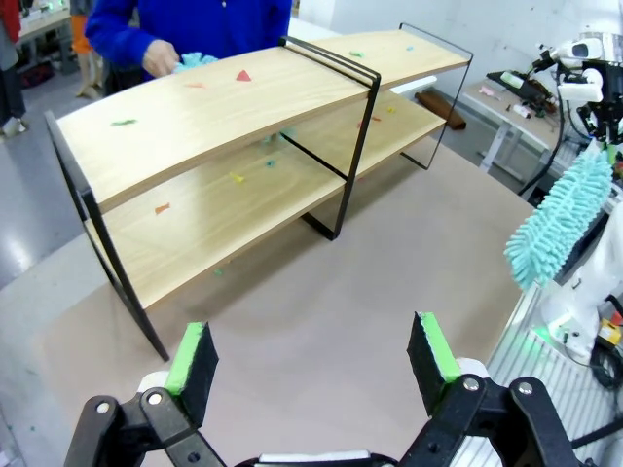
### If I'm looking through this camera, how far away is the spot at pixel (x=130, y=246)? Reply in plain English.
It's 460 millimeters away.

### Estimate, in the real 3D scene, the distance from the spot at pixel (x=130, y=246) to the spot at pixel (x=404, y=224). Reply in plain English.
roughly 578 millimeters

### Which is further into the scene, the spot at pixel (x=561, y=156) or the spot at pixel (x=458, y=245)? Reply in plain English.
The spot at pixel (x=561, y=156) is farther.

